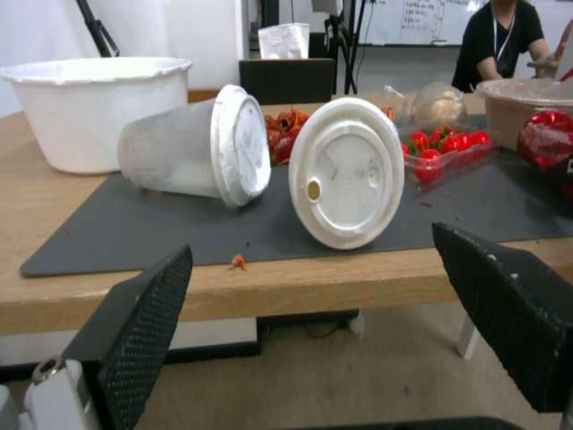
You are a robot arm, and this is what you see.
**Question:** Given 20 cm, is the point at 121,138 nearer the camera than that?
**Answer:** no

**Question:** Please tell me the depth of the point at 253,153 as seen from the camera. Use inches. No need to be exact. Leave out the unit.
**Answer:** 11

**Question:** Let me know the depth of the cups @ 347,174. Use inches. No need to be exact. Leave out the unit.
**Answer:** 9

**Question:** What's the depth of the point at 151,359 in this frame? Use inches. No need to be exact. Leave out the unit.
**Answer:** 4

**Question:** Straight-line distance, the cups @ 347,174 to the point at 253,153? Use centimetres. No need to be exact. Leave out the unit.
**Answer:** 11

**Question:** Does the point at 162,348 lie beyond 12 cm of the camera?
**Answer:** no

